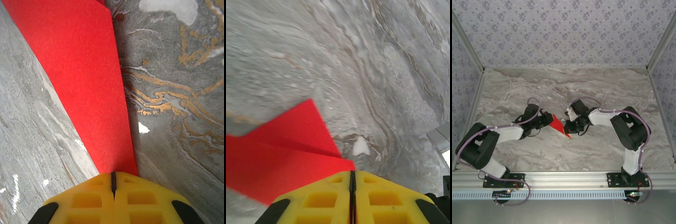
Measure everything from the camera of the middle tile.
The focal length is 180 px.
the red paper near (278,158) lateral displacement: 5 centimetres to the left.
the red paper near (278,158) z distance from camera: 12 centimetres.
